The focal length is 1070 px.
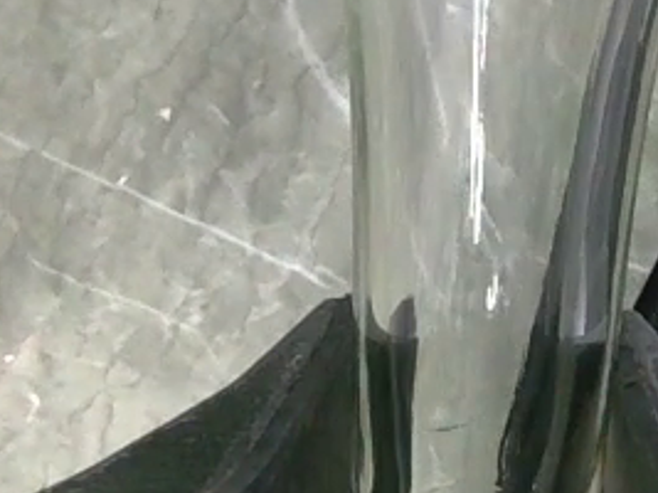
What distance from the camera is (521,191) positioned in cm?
11.3

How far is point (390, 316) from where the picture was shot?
117 millimetres

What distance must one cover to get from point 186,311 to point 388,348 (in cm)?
14.6

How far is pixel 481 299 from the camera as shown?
0.375ft

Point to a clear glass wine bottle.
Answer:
[476, 75]

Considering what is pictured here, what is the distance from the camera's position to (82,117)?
253mm

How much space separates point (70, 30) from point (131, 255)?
2.06 inches

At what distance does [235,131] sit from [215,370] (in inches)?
2.22

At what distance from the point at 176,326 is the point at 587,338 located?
15.3 centimetres

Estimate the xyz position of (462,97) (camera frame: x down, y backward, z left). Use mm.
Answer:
(-16, -110, -14)

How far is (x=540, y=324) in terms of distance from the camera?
0.380 feet

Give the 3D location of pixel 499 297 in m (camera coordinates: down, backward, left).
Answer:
(0.005, -0.115, -0.019)

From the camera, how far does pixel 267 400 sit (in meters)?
0.107

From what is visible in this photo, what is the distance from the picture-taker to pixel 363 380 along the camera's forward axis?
0.398 ft

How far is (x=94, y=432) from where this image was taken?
0.834 feet
